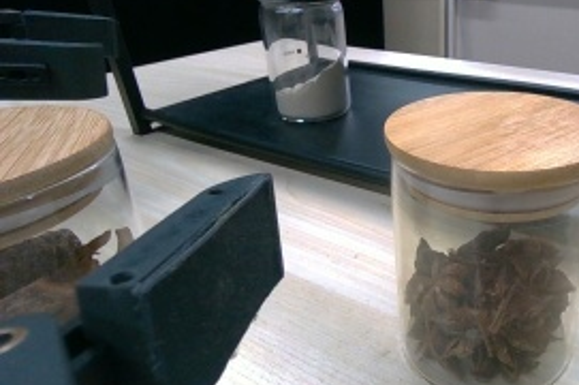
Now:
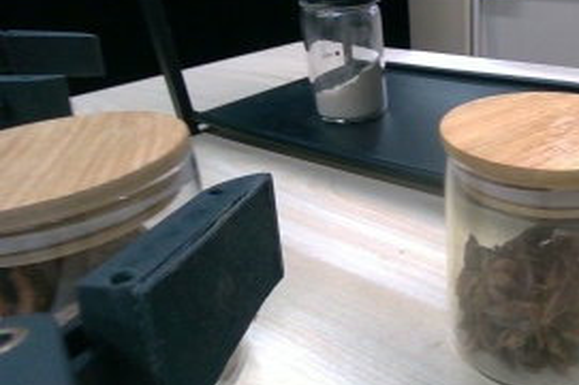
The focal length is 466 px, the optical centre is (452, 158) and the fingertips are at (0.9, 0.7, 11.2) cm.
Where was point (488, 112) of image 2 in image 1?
[435, 111]
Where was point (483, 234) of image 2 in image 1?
[435, 238]
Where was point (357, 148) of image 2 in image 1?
[317, 149]
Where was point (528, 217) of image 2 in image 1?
[477, 220]
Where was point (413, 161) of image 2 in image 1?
[375, 163]
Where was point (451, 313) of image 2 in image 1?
[401, 320]
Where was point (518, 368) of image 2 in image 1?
[468, 378]
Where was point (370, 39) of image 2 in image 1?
[333, 37]
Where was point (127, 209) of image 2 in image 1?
[34, 211]
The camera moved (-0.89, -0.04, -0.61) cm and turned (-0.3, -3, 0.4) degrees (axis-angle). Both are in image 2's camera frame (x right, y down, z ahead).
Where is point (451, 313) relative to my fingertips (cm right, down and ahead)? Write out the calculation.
Same point in image 1: (401, 320)
Lens distortion: small
With the camera's turn undone = (401, 320) rotated by (0.3, 3, -0.4) degrees = (427, 317)
Parallax in x = 427 - 451 = -24 px
Pixels from centre = 427 - 452 = -25 px
Depth = (focal length · move right - pixels from centre · move ahead) / parallax = (466 · (-0.89) - (-25) · (-0.61)) / (-24) = (-414.74 - 15.25) / (-24) = -429.99 / (-24) = 17.9 cm
Right of the camera = (x - centre x) · depth / focal length = (451 - 452) · 17.9 / 466 = 0.0 cm
Down from the camera = (y - centre y) · depth / focal length = (313 - 158) · 17.9 / 466 = 6.0 cm
Offset = (right, down, depth) - fingertips = (0.0, 6.0, 17.9) - (0.9, 0.7, 11.2) = (-0.9, 5.3, 6.7) cm
Between the fingers? no
